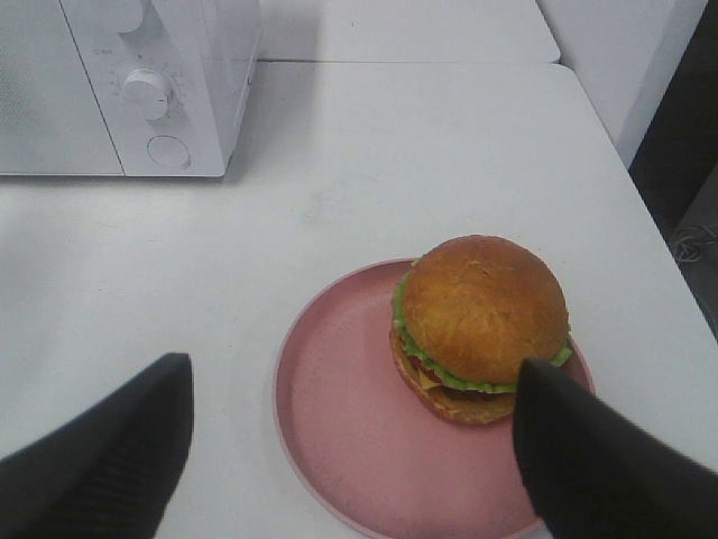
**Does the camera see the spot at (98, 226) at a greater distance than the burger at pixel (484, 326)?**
yes

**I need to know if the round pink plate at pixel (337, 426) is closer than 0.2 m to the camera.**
no

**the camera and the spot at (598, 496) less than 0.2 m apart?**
yes

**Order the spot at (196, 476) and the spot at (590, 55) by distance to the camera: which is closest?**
The spot at (196, 476), I think.

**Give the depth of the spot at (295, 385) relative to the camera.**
0.381 m.

